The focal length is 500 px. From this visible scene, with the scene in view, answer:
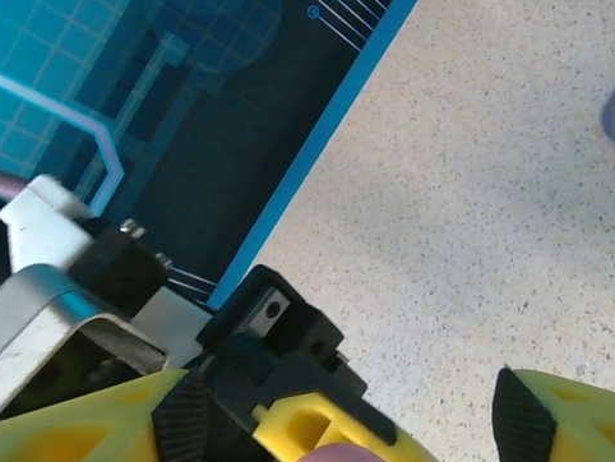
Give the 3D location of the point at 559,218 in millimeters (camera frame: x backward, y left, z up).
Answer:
(-387, -202, 10)

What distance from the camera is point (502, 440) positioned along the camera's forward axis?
88 mm

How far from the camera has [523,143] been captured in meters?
0.442

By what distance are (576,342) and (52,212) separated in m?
0.343

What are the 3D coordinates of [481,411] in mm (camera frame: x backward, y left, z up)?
(-379, -134, -138)

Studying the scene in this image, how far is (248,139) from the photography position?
0.736 m

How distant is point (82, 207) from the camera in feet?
0.436

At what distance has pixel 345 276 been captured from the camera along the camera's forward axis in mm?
564

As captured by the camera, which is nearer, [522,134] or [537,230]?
[537,230]

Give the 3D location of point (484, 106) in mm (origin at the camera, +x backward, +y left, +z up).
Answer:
(-497, -182, 128)

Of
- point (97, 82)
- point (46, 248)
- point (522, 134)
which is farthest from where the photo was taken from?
point (97, 82)

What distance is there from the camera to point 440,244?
473 mm

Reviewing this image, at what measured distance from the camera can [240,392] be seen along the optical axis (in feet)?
0.481

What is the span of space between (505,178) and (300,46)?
1.292 feet

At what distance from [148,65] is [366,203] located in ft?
1.089

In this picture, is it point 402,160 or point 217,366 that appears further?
point 402,160

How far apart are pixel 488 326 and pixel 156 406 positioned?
37.1 centimetres

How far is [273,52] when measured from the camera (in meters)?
0.699

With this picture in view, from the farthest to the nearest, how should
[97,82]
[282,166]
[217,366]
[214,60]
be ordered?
[282,166], [214,60], [97,82], [217,366]

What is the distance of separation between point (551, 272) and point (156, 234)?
1.785ft

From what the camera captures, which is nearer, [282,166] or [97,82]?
[97,82]

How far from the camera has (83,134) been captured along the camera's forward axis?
646mm

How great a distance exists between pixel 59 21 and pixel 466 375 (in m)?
0.582
